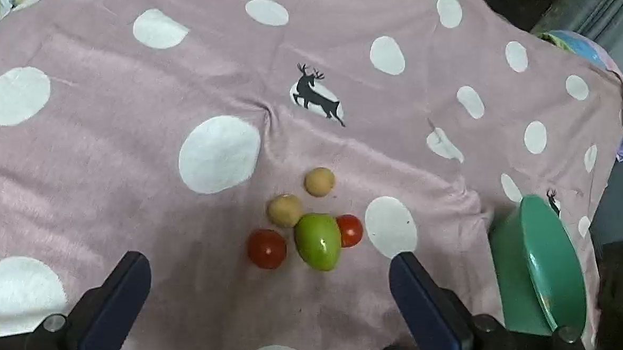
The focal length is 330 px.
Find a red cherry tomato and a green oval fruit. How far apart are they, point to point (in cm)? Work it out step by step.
Red cherry tomato: pixel (265, 245), depth ≈ 21.6 cm
Green oval fruit: pixel (318, 233), depth ≈ 23.0 cm
Offset in the image plane ≈ 3.8 cm
Depth offset = 23.0 − 21.6 = 1.4 cm
Total distance = √(offset in the image plane² + depth offset²) = √(3.8² + 1.4²) = 4.0 cm
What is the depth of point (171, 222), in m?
0.217
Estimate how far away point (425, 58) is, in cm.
48.6
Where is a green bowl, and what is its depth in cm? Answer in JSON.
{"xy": [538, 269], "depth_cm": 23.0}
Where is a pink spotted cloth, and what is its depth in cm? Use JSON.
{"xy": [135, 109], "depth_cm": 25.6}
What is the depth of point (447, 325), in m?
0.071
